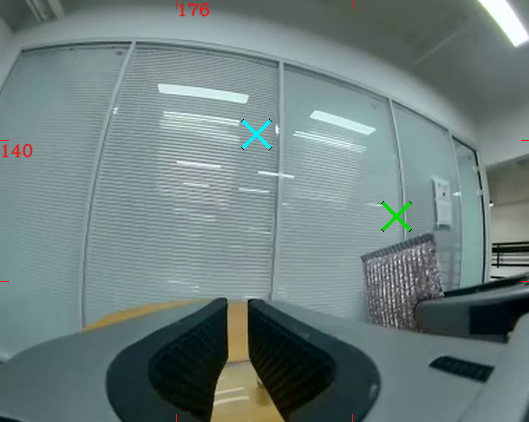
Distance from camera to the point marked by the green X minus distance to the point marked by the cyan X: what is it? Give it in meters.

0.27 m

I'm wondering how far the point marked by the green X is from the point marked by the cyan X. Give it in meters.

1.17 m

